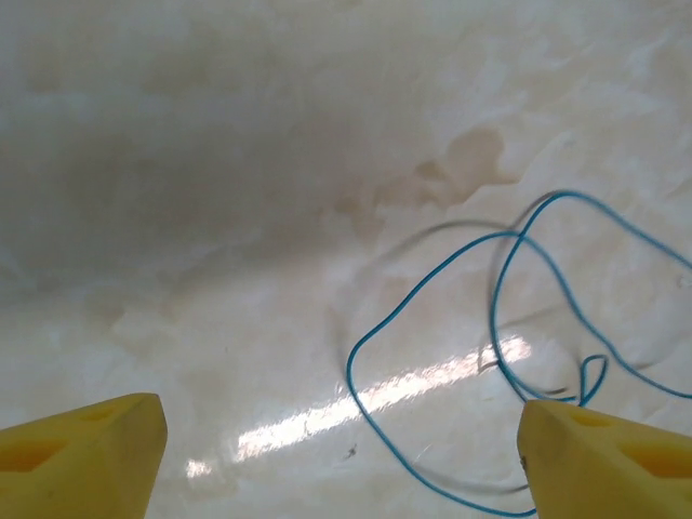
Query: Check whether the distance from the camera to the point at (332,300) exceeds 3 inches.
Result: yep
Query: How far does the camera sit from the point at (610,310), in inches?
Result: About 7.7 inches from the camera.
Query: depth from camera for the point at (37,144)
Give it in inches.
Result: Depth: 5.5 inches.
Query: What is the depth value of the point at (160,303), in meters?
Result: It's roughly 0.154 meters from the lens.
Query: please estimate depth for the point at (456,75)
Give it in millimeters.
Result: 168 millimeters.
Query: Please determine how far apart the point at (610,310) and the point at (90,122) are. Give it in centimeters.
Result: About 22.8 centimeters, straight-line.
